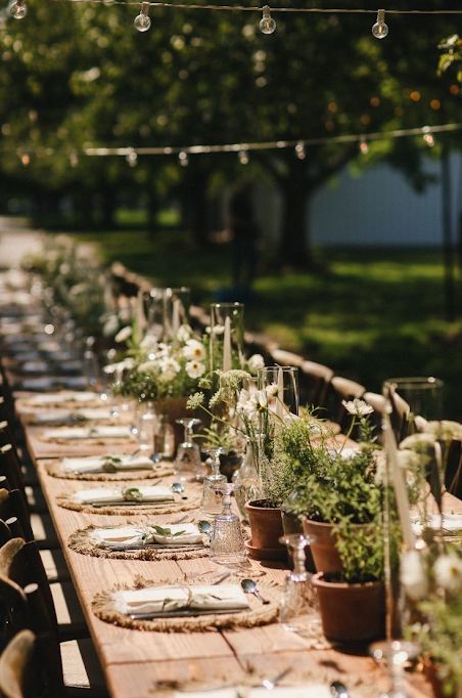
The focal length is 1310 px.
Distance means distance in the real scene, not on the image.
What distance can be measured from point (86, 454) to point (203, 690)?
3045 millimetres

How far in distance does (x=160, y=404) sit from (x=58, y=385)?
7.98ft

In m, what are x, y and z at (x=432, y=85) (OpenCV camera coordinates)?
(1.83, -2.38, 11.84)

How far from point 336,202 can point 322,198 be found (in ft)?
1.72

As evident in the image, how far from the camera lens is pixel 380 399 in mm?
6152

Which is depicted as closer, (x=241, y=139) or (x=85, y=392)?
(x=85, y=392)

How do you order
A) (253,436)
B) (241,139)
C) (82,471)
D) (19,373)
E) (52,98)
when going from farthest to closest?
(52,98), (241,139), (19,373), (82,471), (253,436)

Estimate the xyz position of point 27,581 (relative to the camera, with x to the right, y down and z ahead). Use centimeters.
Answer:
(-64, 73, 409)

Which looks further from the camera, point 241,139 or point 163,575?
point 241,139

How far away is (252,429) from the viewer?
430 centimetres

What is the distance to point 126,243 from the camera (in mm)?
47469

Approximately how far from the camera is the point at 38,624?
3639 mm

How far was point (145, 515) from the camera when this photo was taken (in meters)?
4.65

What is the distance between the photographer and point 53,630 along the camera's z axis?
3877 mm

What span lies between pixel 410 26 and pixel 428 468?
29.3 ft

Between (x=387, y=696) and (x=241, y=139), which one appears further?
(x=241, y=139)

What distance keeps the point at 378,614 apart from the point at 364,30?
9.32 m

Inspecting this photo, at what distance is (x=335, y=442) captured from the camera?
168 inches

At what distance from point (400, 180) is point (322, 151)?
17.6 metres

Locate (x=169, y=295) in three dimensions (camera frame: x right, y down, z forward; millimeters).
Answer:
(-316, -274, 6684)

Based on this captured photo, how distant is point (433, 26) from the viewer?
11.3m

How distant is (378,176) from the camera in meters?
40.3

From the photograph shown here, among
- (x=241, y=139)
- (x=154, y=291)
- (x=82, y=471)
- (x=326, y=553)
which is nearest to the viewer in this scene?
(x=326, y=553)
